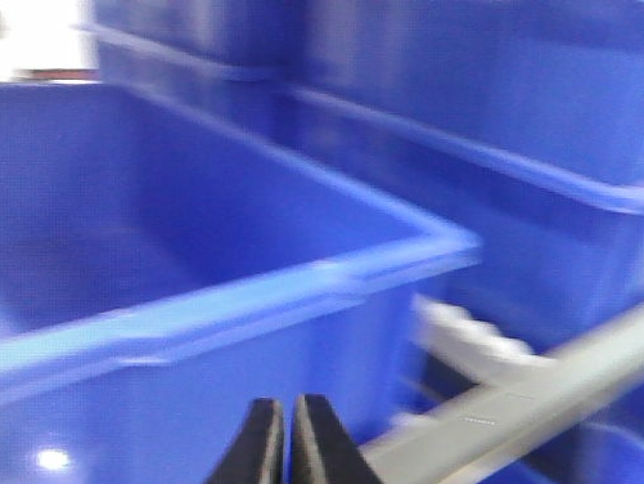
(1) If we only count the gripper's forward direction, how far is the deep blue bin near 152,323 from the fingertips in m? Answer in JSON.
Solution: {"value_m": 0.147}
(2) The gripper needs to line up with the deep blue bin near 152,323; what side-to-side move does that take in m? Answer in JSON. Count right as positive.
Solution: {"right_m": -0.057}
